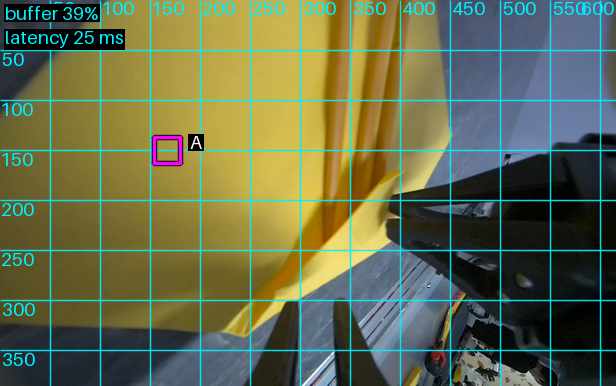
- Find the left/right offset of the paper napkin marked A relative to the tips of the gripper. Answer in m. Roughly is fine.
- 0.04 metres to the left
